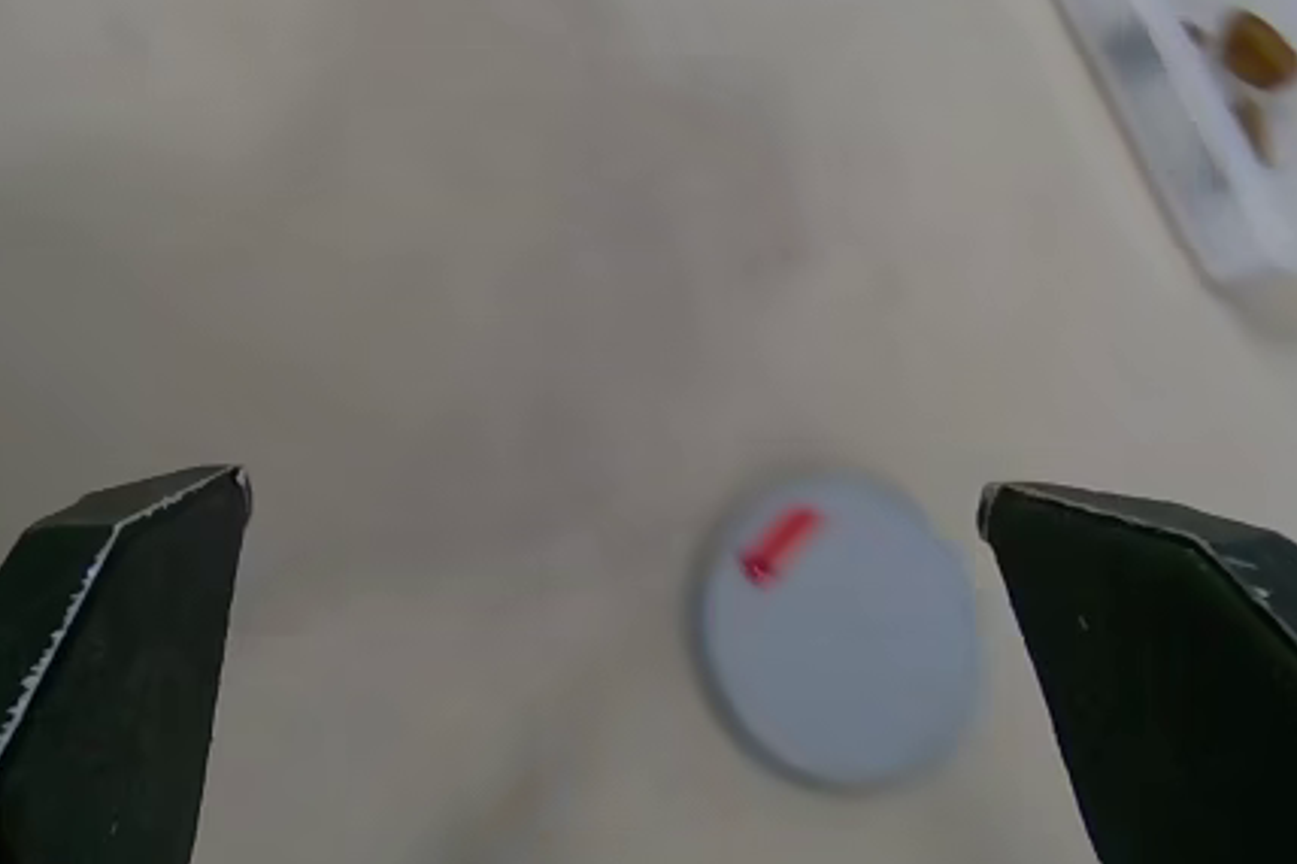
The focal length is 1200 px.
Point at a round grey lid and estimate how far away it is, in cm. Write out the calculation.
Position in the image: (837, 613)
Endpoints: (837, 477), (837, 783)
Span in pixels = 783 - 477 = 306 px
Real span ≈ 5.2 cm
Distance = focal length * real span / span in pixels = 1200 * 5.2 / 306 = 20.4 cm
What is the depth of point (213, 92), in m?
0.214
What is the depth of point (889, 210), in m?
0.236
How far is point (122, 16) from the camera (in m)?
0.215
